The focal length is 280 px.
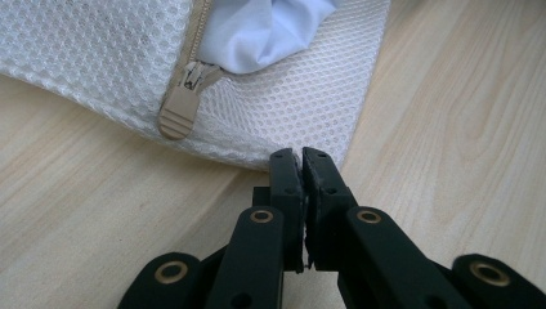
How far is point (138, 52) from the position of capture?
0.099m

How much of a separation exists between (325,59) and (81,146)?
0.119 m

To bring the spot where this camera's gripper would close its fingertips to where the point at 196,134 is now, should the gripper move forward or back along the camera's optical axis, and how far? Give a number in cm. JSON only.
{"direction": "back", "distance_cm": 2.3}

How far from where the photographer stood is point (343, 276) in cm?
7.4

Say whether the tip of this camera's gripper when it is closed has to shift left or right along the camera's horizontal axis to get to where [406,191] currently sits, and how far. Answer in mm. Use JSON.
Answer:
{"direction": "right", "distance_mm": 50}

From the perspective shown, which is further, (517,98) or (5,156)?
(517,98)

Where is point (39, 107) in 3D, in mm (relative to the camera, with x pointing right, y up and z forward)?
(-97, 20, 115)

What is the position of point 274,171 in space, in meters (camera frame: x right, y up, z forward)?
(0.001, -0.005, 0.084)

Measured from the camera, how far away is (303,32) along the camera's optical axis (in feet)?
0.465

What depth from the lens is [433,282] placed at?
0.159ft

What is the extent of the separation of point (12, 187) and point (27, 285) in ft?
0.118

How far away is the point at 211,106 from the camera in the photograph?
0.322 ft

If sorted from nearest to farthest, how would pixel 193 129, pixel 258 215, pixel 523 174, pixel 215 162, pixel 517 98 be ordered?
pixel 258 215
pixel 193 129
pixel 215 162
pixel 523 174
pixel 517 98

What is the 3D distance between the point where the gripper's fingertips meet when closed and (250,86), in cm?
4.8

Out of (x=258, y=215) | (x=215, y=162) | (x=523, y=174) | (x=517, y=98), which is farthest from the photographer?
(x=517, y=98)

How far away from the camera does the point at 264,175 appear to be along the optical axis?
0.340 feet

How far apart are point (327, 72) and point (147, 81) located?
0.086 metres

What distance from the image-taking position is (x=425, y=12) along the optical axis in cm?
17.6

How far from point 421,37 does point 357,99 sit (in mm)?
70

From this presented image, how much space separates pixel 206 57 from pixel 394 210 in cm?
10.4

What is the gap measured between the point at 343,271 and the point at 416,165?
0.080 metres

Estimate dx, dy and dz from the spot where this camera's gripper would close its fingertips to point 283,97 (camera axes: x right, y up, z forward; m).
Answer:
(-0.005, 0.035, 0.018)

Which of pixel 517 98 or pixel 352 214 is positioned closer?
pixel 352 214

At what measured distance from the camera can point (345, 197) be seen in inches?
2.85

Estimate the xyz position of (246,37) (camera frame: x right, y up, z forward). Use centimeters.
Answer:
(-1.2, 5.1, 12.2)

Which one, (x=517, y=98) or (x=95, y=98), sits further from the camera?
(x=517, y=98)

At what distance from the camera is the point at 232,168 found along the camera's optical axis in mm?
112
